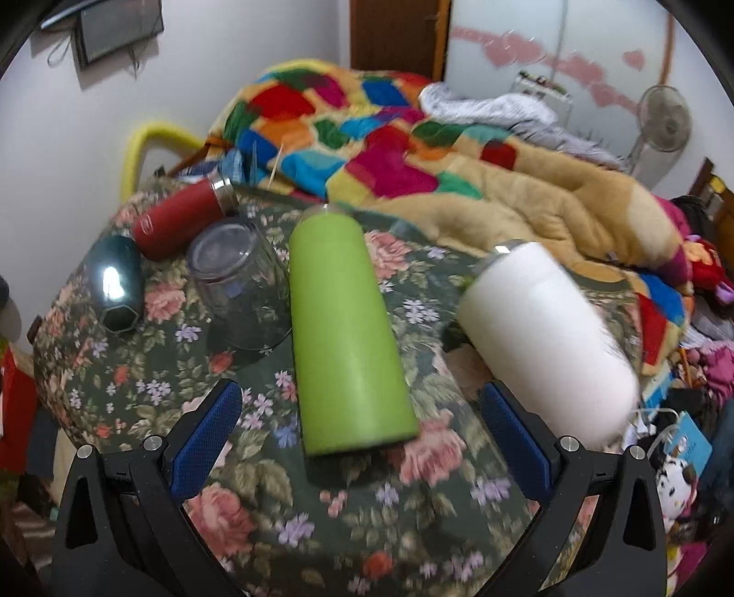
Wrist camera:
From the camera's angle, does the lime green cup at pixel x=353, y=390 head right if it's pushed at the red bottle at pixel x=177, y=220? No.
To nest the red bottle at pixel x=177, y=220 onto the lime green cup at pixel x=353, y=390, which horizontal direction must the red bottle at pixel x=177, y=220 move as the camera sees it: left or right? Right.
